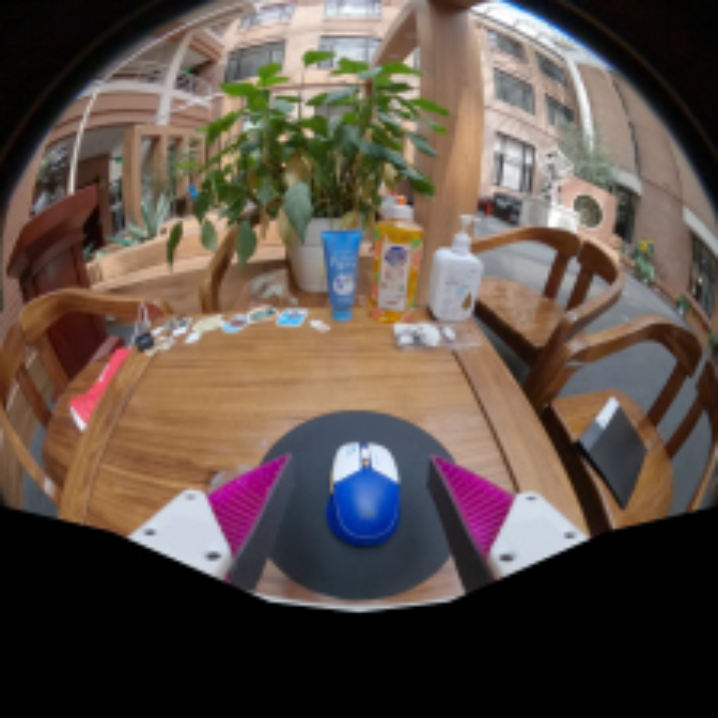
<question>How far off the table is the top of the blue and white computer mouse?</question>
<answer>5 centimetres</answer>
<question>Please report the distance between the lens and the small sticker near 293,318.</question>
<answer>50 centimetres</answer>
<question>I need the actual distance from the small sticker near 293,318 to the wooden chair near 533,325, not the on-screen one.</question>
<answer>81 centimetres</answer>
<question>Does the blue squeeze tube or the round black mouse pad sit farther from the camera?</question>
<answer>The blue squeeze tube</answer>
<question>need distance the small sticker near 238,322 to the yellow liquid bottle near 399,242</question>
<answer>32 centimetres</answer>
